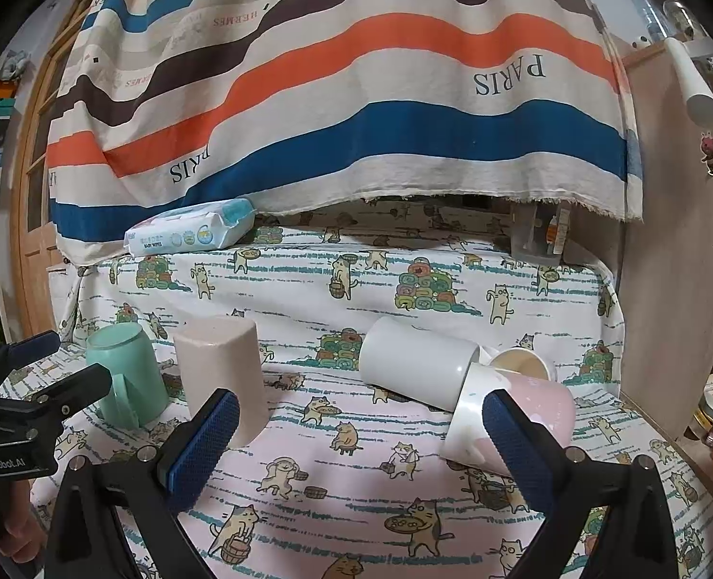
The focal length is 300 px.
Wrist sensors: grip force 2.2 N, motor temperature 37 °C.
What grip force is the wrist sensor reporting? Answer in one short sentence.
The grip force is 2.2 N.
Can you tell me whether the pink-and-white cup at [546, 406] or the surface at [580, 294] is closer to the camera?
It looks like the pink-and-white cup at [546, 406] is nearer.
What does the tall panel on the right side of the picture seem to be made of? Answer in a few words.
Wood or wood-look board
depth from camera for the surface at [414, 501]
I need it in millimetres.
169mm.
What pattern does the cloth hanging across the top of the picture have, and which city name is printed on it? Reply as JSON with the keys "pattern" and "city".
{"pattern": "stripes", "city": "Paris"}
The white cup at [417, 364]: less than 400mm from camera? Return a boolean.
True
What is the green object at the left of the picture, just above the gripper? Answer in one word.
Mug
